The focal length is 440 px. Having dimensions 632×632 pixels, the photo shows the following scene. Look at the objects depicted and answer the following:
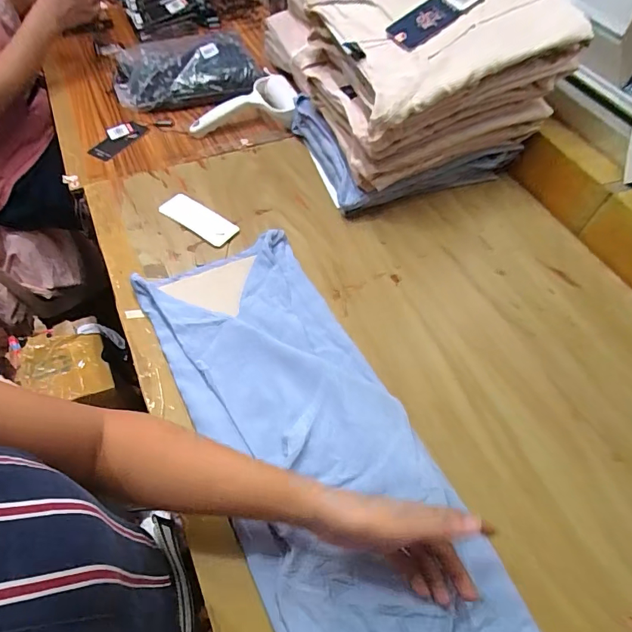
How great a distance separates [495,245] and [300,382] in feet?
1.194

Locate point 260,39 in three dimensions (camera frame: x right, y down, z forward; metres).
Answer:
(-0.128, -0.539, 0.971)

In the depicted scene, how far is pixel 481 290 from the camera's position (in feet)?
2.024

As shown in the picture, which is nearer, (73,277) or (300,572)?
(300,572)

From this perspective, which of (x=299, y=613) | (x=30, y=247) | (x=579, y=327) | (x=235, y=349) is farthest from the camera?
(x=30, y=247)

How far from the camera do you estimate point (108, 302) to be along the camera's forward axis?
43.70 inches

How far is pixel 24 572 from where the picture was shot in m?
0.164

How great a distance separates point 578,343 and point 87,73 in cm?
95.9

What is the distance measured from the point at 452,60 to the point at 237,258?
331 mm

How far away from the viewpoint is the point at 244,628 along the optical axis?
334 millimetres

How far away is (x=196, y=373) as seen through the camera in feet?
1.559

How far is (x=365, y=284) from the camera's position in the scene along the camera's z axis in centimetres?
59.8

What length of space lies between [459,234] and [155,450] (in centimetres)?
51.9

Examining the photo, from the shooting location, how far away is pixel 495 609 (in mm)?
373

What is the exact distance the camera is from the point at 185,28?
988 mm

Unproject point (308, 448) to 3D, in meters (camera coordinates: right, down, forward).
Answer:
(-0.010, 0.128, 0.408)

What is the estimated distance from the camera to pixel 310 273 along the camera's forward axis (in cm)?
60.0

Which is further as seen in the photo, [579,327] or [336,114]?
[336,114]

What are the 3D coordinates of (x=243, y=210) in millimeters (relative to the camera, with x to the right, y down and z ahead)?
(-113, -146, 659)

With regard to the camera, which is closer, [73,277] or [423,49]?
[423,49]

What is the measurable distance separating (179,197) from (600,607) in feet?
2.210

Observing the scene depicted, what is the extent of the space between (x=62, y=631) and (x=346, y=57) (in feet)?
2.198

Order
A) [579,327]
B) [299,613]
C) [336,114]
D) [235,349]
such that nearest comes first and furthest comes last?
[299,613], [235,349], [579,327], [336,114]
